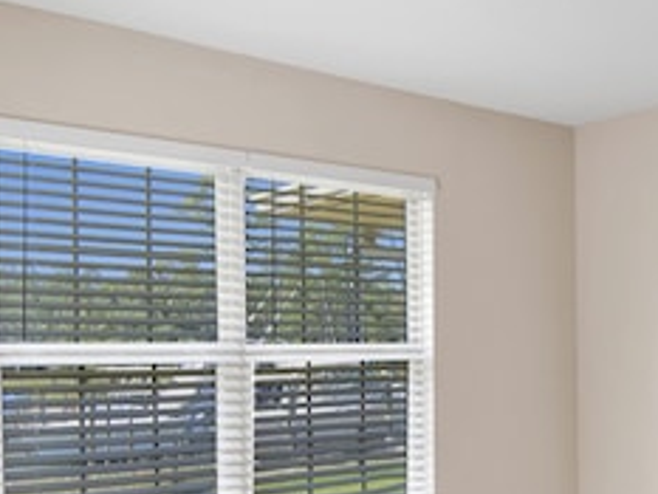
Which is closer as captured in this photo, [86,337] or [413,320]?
[86,337]

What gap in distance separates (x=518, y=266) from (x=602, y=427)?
92 cm

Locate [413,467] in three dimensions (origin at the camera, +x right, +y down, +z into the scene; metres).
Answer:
(0.38, 0.99, 4.30)

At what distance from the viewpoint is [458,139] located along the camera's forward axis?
4540 mm

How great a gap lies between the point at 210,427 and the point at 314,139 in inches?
48.8

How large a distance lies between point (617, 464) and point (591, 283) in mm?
920

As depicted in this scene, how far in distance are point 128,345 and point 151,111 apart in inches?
33.3

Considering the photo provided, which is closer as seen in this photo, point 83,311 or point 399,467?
point 83,311

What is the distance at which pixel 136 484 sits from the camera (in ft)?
11.7

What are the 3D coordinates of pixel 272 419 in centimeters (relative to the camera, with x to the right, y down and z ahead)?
(-21, 69, 390)

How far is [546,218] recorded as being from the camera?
482 cm

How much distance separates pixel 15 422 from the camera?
3.40 meters

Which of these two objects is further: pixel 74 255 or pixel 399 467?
pixel 399 467

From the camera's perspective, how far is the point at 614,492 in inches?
181

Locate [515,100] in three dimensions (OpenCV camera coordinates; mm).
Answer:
(862, -667, 4498)

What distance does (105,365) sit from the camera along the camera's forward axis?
3.51m

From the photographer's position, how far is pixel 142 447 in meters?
3.59

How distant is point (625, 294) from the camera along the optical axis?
183 inches

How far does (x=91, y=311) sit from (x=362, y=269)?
118cm

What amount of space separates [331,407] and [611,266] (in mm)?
1639

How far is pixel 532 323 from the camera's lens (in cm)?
469
